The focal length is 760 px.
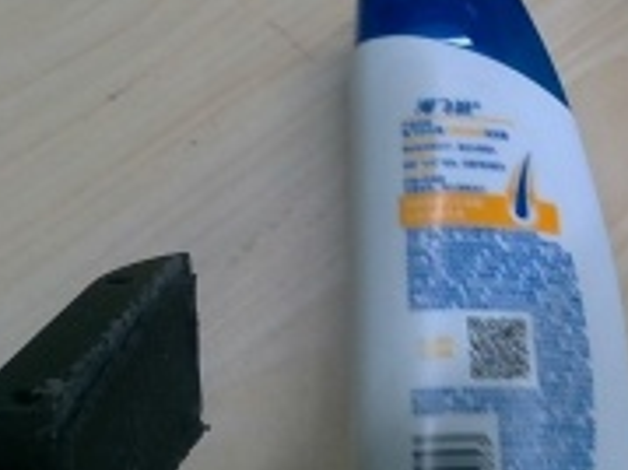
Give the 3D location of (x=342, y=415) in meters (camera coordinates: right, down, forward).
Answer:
(0.007, 0.042, 0.177)

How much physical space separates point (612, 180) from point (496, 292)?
0.231ft

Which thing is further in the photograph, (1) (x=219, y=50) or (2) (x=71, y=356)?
(1) (x=219, y=50)

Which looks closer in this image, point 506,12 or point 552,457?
point 552,457

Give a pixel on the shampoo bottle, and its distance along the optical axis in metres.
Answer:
[503,356], 0.145 metres

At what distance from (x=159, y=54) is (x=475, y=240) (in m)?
0.113

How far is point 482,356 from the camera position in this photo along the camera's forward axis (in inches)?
5.68

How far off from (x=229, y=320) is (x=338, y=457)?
1.65 inches

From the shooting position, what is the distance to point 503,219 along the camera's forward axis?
0.513 ft

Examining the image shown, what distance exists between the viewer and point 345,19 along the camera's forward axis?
0.731 feet

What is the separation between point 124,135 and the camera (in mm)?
210

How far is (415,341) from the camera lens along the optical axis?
0.482 ft

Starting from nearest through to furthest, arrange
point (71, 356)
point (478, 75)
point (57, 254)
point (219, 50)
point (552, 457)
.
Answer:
point (71, 356)
point (552, 457)
point (478, 75)
point (57, 254)
point (219, 50)

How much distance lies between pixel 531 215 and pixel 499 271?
16mm

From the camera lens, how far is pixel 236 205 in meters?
0.200

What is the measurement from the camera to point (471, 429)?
140 millimetres

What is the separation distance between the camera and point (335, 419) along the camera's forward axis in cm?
17.6

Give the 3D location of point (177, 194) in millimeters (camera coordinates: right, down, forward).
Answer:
(-34, -10, 202)
